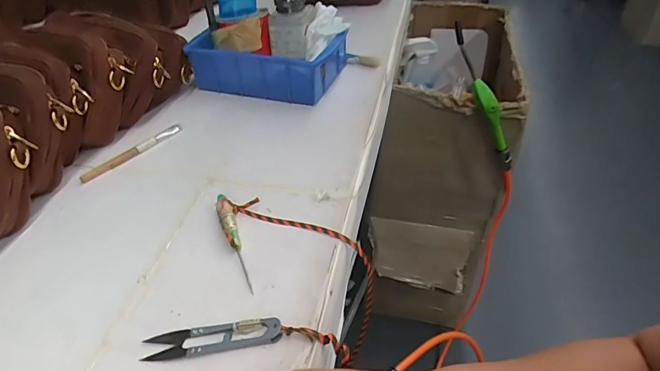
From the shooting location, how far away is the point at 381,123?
52.3 cm

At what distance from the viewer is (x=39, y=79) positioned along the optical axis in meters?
0.428

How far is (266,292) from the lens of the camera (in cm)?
35.7

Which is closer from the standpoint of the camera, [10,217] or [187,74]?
[10,217]

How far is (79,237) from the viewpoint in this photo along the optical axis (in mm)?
417

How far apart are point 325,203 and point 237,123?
189 mm

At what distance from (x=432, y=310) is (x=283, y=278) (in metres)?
0.856

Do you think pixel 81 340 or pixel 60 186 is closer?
pixel 81 340

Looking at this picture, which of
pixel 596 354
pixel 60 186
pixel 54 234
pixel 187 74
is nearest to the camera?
pixel 596 354

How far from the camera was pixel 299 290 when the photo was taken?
36.0cm

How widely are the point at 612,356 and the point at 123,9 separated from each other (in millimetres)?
789

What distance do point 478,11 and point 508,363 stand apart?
0.876 meters

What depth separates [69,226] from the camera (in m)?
0.431

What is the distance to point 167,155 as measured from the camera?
20.12 inches

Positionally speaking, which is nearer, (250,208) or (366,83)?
(250,208)

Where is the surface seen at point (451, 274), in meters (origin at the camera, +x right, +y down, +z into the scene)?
(0.263, 0.193, 0.941)

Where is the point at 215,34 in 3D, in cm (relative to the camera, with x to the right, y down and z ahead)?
(-15.9, -20.8, 59.9)

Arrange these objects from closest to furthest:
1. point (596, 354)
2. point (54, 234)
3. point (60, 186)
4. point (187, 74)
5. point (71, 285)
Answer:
point (596, 354) → point (71, 285) → point (54, 234) → point (60, 186) → point (187, 74)

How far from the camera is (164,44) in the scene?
1.913 ft

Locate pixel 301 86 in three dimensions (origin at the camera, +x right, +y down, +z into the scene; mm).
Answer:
(-36, -126, 550)

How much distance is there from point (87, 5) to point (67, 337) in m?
0.646

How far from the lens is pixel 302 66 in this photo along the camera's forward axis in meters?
0.528

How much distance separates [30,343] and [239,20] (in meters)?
0.460
